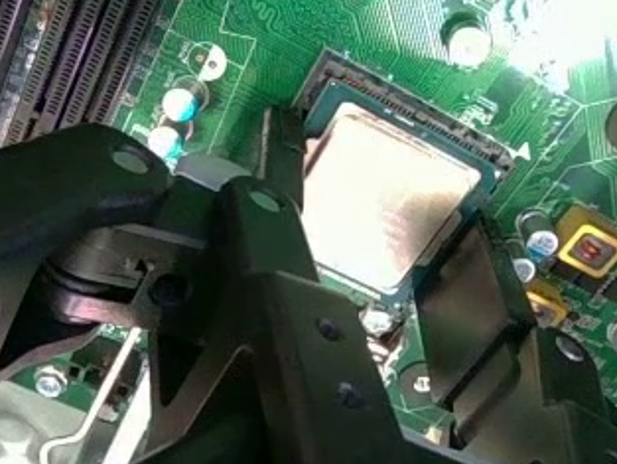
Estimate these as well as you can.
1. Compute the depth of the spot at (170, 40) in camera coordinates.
It's roughly 5.7 inches from the lens.
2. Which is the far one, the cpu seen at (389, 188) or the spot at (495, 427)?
The cpu seen at (389, 188), it's more distant.
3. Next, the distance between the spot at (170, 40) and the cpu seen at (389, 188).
They're about 1.9 inches apart.
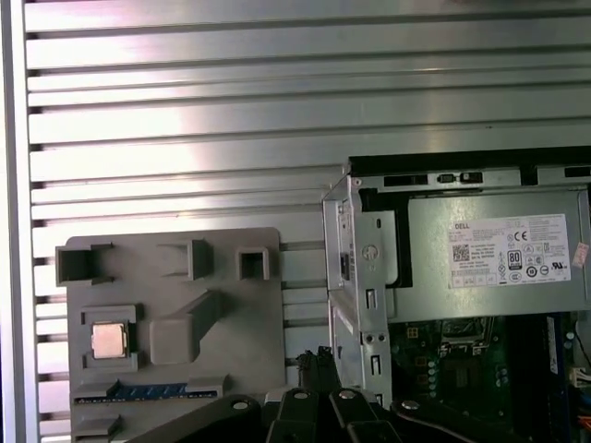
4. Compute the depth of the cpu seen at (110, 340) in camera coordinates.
It's roughly 14.1 inches from the lens.
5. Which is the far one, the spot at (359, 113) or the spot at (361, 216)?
The spot at (359, 113), it's more distant.
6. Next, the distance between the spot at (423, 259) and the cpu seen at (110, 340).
They're about 12.1 inches apart.
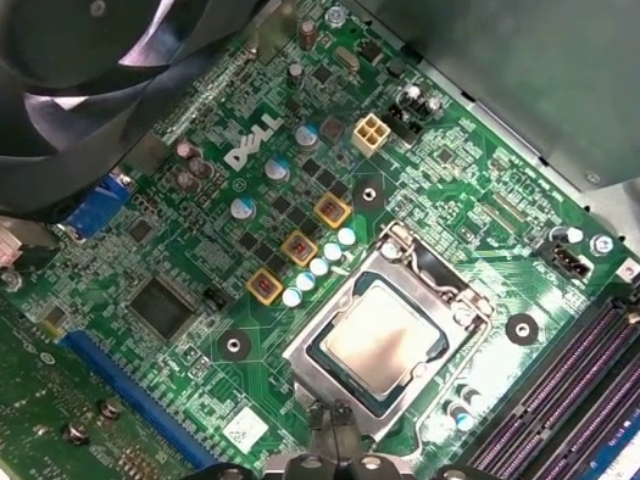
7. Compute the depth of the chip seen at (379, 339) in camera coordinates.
It's roughly 6.8 inches from the lens.
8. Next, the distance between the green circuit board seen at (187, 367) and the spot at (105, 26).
They're about 4.9 inches apart.
